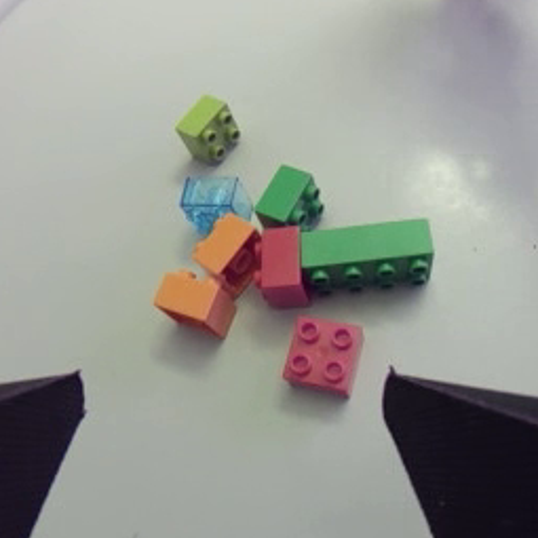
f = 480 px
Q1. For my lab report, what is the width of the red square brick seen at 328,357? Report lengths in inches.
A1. 1.2 in

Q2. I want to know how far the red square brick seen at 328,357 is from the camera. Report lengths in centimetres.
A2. 21.4 cm

